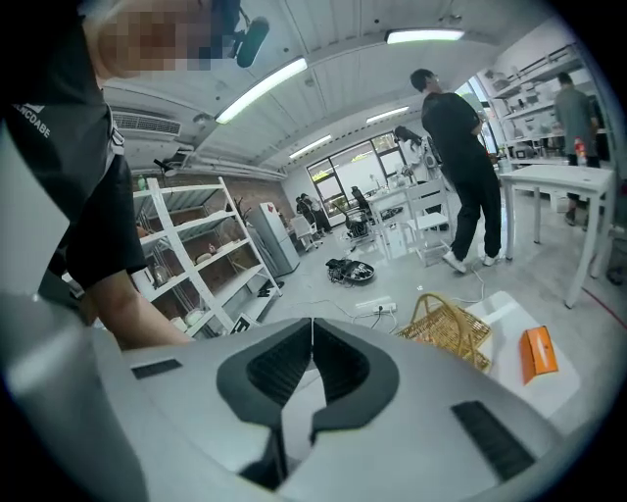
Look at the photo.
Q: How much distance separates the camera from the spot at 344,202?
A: 183.7 inches
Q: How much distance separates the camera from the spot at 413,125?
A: 128.0 inches
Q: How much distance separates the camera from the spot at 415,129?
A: 129.9 inches
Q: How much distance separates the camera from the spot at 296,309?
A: 67.5 inches
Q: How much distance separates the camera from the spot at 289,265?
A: 113.3 inches
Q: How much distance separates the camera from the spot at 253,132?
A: 90.5 inches
